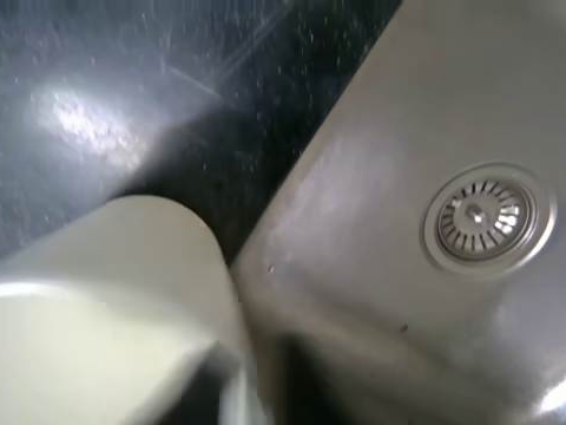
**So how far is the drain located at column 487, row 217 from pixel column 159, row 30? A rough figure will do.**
30 centimeters

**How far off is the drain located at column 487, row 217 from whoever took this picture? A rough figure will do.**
33 centimeters

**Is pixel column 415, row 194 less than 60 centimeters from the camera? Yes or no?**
yes

